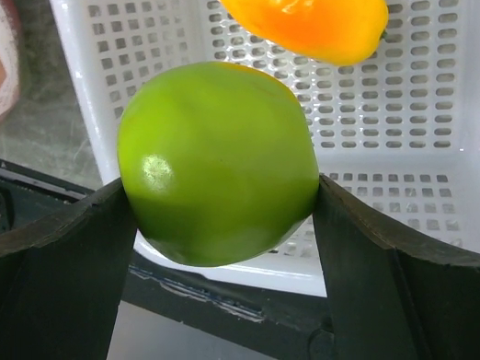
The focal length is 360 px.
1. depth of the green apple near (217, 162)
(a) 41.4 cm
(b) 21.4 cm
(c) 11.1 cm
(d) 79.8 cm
c
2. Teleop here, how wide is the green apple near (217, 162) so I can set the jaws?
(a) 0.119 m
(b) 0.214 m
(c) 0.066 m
c
